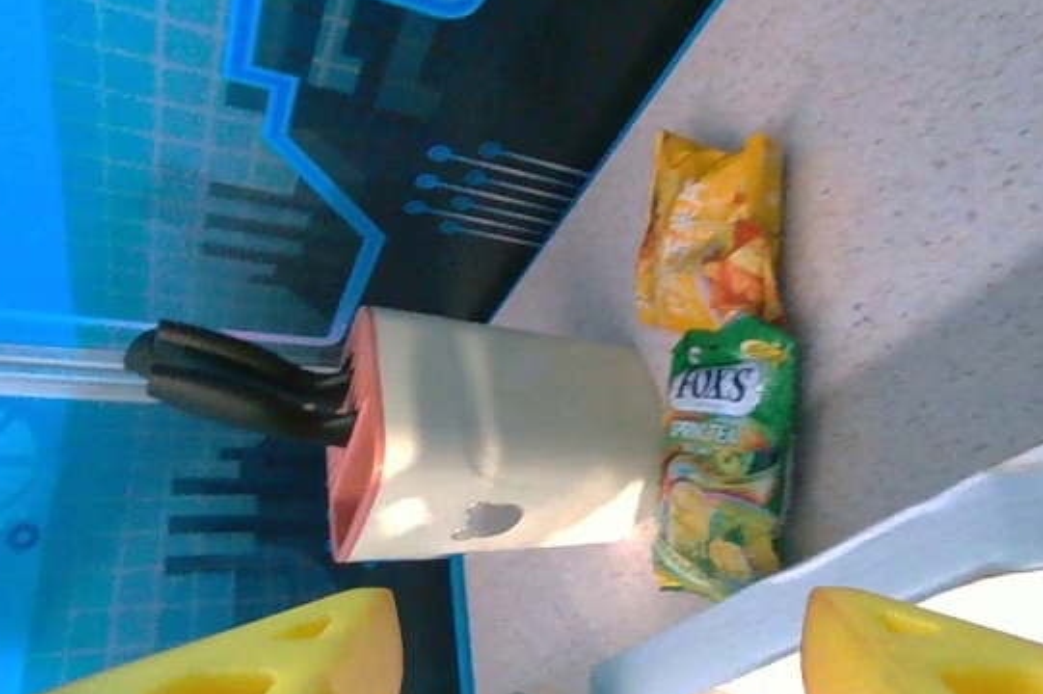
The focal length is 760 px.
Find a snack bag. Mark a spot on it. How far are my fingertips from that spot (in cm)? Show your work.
Where the fingertips would meet: pixel (600, 627), depth ≈ 9.3 cm
Snack bag: pixel (708, 261), depth ≈ 43.9 cm
Ahead = object depth − fingertip depth = 43.9 − 9.3 = 34.6 cm
Right of the fingertips ≈ 6.8 cm
Down from the fingertips ≈ -8.4 cm
Total distance = √(ahead² + right² + down²) = √(34.6² + 6.8² + (-8.4)²) = 36.2 cm
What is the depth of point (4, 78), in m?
0.514
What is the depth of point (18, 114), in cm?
54.0
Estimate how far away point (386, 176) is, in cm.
65.0
